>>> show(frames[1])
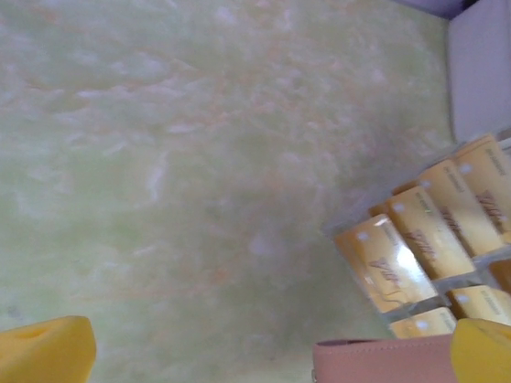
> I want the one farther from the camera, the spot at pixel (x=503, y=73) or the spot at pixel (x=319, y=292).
the spot at pixel (x=503, y=73)
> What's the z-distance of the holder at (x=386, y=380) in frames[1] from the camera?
15.9 centimeters
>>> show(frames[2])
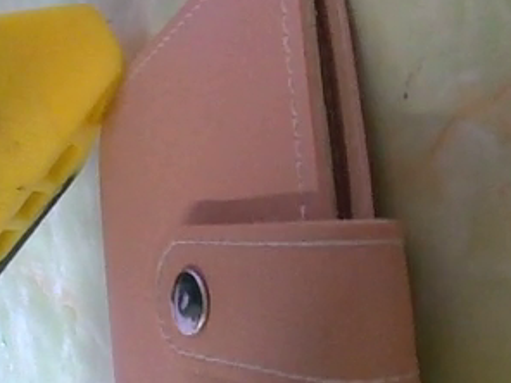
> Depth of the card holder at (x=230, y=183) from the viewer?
11.4 centimeters
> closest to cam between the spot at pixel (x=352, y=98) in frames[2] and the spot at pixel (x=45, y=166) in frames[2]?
the spot at pixel (x=352, y=98) in frames[2]
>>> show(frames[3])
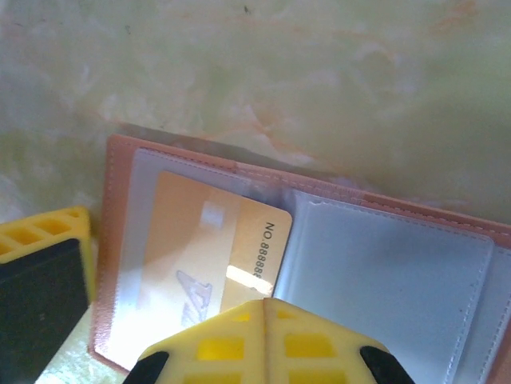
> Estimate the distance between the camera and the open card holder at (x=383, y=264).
9.7 centimeters
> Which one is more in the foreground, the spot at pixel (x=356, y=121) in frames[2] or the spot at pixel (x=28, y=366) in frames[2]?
the spot at pixel (x=356, y=121) in frames[2]
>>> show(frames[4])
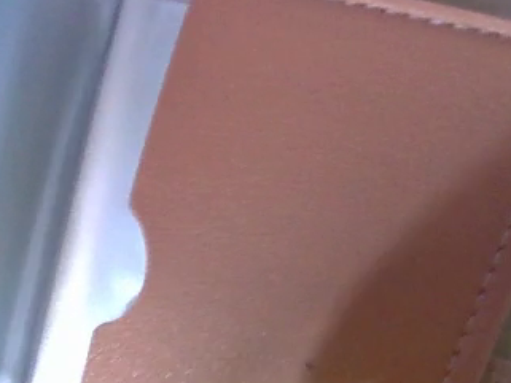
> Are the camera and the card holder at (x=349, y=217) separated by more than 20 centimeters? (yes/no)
no
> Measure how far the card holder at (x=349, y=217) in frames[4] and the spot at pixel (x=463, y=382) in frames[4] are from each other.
2.7 centimeters
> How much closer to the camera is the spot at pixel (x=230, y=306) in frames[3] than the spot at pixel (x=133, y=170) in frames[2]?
2.3 centimeters
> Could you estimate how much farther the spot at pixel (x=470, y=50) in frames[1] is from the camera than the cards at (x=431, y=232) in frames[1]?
14.4 centimeters
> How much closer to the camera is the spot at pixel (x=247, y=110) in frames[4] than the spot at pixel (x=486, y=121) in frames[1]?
29.9 centimeters
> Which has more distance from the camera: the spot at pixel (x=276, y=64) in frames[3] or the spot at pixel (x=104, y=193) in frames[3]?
the spot at pixel (x=104, y=193) in frames[3]
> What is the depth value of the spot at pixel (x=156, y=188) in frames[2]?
13.4 centimeters
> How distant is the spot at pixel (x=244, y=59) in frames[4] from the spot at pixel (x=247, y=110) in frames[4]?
0.8 centimeters
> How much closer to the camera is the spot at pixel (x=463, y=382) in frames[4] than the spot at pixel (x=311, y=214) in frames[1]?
24.5 centimeters
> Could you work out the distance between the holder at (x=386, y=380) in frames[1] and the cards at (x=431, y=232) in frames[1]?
17.1 centimeters
